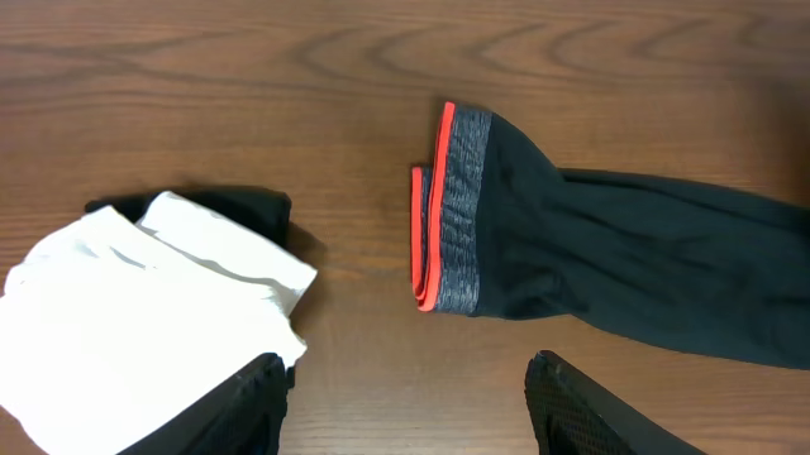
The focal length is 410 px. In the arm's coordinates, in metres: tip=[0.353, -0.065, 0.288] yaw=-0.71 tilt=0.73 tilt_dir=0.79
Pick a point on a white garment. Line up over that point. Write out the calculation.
White garment: at (133, 326)
Spot straight below the gripper: (386, 351)
Error right in the picture ≈ -0.191 m
Error up in the picture ≈ 0.017 m
Picture right, in the arm's axes = (cos(yaw), sin(yaw)) = (cos(-0.71), sin(-0.71)) = (0.758, -0.652)
Picture up, in the arm's axes = (-sin(yaw), cos(yaw)) = (0.652, 0.758)
Move = error right · picture right + error up · picture up = -0.191 · (0.758, -0.652) + 0.017 · (0.652, 0.758) = (-0.134, 0.137) m
Target = tip + move = (0.353, -0.065) + (-0.134, 0.137) = (0.219, 0.072) m
Distance to move = √((-0.134)² + 0.137²) = 0.192 m
Already lined up (within 0.02 m)? 0.192 ≥ 0.02, so no
